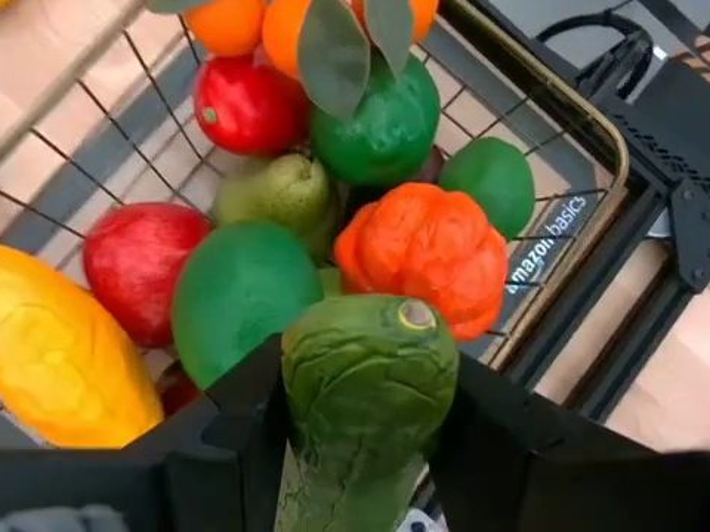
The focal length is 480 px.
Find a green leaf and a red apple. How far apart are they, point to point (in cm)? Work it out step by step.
Green leaf: pixel (333, 39), depth ~ 18.9 cm
Red apple: pixel (142, 241), depth ~ 23.6 cm
Gap across the image ~ 12.0 cm
Depth gap = 23.6 - 18.9 = 4.7 cm
Straight-line distance = sqrt(gap across the image**2 + depth gap**2) = sqrt(12.0**2 + 4.7**2) = 12.9 cm
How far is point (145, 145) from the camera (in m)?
0.316
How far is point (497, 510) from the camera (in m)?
0.066
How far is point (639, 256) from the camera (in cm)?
34.2
